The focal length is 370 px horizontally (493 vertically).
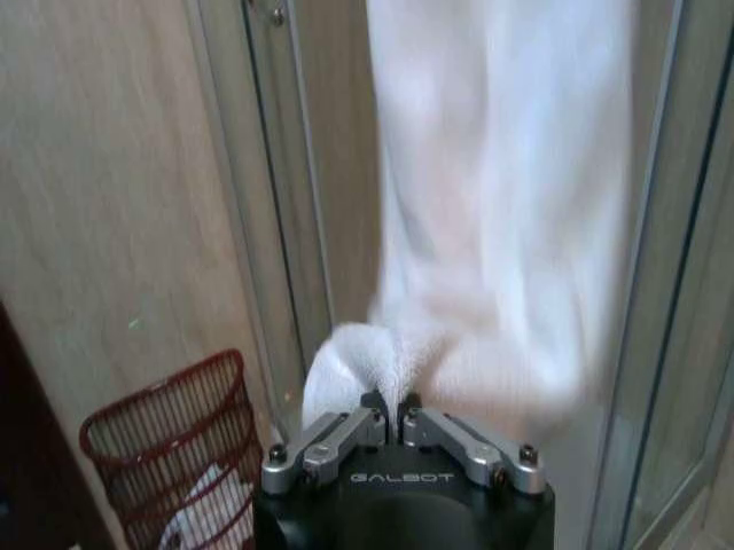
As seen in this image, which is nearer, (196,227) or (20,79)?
(20,79)

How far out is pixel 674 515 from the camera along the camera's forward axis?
30.54 inches

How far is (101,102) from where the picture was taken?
66.7cm

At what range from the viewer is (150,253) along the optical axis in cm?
76.4

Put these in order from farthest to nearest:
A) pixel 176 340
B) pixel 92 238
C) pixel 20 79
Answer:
pixel 176 340 > pixel 92 238 > pixel 20 79

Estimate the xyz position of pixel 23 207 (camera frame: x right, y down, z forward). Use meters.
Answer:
(-0.612, -0.098, 0.653)

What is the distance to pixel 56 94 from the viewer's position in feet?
2.087

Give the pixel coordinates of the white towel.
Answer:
(483, 229)

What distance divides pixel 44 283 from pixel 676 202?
3.279 feet

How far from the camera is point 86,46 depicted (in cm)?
64.0

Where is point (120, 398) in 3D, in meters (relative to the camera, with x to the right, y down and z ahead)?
(-0.548, 0.190, 0.810)

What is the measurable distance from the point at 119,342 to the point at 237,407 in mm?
265

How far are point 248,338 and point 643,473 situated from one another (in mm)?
839

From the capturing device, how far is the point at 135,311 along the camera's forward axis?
30.73 inches

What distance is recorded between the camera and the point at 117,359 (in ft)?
2.586

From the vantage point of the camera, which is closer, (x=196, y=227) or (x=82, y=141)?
(x=82, y=141)

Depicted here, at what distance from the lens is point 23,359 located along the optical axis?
0.707 meters

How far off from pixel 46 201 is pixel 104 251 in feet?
0.352
